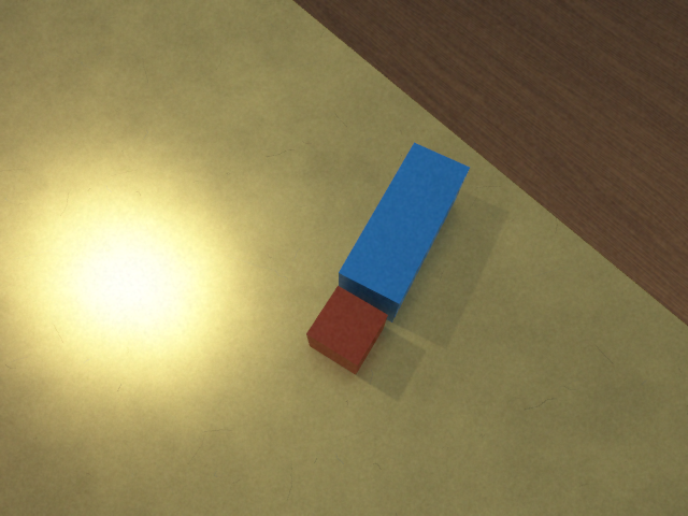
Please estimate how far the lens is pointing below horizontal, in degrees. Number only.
68
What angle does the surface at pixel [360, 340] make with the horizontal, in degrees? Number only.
0
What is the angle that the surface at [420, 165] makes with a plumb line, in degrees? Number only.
90
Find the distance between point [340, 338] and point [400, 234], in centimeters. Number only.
6.6
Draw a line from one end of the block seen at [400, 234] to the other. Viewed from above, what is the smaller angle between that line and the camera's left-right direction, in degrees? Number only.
62
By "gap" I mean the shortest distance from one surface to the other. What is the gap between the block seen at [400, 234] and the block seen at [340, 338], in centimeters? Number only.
0.4
